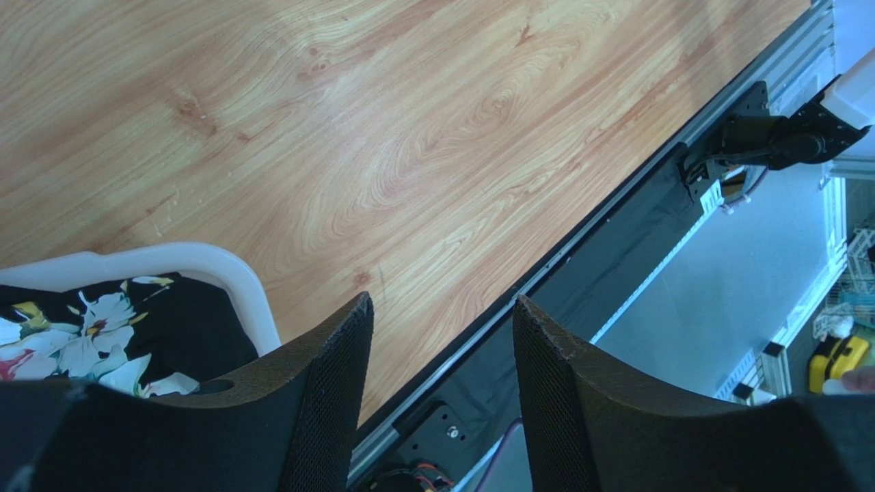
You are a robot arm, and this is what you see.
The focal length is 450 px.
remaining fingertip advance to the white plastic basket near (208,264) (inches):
1.9
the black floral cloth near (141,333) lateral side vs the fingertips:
left
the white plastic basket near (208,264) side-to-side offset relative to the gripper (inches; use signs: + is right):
-4.4
